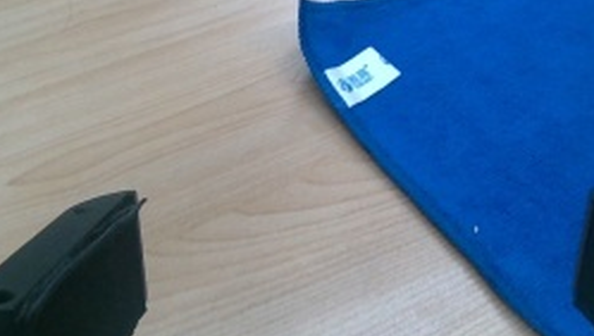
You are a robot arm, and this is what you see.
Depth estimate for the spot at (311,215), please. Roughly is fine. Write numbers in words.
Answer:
twenty centimetres
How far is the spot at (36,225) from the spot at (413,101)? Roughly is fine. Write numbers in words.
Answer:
sixteen centimetres
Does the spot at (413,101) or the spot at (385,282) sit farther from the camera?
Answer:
the spot at (413,101)
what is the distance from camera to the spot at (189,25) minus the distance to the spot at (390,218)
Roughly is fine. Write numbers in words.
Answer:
seven centimetres
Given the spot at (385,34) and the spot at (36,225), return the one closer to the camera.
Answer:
the spot at (36,225)
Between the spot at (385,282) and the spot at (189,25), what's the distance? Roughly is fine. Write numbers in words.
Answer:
sixteen centimetres
